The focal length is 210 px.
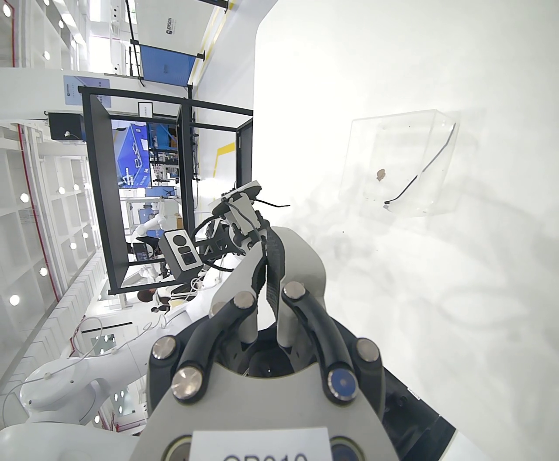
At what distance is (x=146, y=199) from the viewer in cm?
374.7

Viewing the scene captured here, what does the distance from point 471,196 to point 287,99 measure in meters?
0.375

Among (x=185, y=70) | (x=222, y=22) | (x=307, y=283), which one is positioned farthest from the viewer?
(x=185, y=70)

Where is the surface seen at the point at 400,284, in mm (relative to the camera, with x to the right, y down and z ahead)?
(150, 67, 248)

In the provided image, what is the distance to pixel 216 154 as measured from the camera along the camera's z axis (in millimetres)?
3238

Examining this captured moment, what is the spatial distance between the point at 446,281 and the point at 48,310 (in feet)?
17.513

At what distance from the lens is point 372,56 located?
24.9 centimetres

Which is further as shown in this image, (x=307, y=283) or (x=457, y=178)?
(x=457, y=178)

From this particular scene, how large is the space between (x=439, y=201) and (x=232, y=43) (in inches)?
115.08

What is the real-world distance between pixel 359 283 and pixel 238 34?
2.781 meters

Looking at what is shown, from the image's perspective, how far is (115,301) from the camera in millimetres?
4146

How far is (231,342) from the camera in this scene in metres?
0.075

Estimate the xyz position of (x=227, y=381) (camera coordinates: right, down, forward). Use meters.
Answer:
(-0.014, 0.043, 0.059)

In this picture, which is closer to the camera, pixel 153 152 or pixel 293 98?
pixel 293 98

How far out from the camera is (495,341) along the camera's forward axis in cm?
16.8

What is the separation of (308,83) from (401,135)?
21.9 centimetres

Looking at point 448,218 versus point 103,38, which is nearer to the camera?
point 448,218

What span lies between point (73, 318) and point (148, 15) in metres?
4.817

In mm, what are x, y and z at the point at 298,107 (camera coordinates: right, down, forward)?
(44, -235, 396)

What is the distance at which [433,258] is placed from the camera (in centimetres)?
21.4

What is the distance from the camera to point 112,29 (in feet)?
11.269

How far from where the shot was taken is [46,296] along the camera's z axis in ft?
11.111

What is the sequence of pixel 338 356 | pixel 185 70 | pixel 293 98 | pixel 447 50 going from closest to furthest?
pixel 338 356, pixel 447 50, pixel 293 98, pixel 185 70
